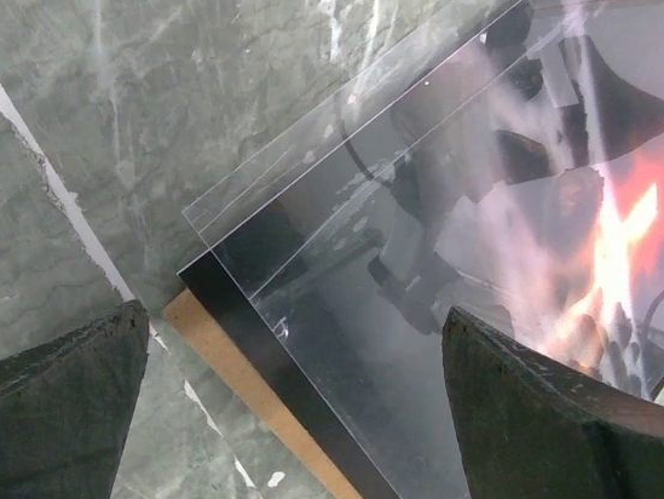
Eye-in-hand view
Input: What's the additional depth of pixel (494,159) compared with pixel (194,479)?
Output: 3.7cm
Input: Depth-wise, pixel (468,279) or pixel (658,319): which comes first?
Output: Pixel (468,279)
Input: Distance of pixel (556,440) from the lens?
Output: 7.8cm
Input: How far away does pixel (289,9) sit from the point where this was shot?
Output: 15.1cm
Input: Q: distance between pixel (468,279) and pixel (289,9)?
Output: 13.0cm
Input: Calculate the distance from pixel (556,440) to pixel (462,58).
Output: 15.1cm
